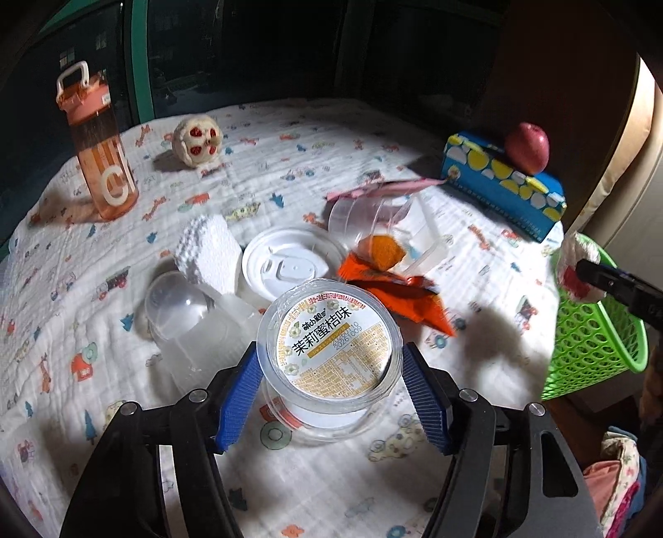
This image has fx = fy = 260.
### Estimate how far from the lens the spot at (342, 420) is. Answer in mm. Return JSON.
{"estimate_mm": 162}

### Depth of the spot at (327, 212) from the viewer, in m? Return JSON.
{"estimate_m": 0.299}

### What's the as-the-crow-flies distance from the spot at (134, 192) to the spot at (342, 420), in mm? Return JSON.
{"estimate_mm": 388}

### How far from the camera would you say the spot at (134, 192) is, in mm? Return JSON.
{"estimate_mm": 272}

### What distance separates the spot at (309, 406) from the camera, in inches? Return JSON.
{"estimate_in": 4.0}

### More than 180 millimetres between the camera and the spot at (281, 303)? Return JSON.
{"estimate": false}

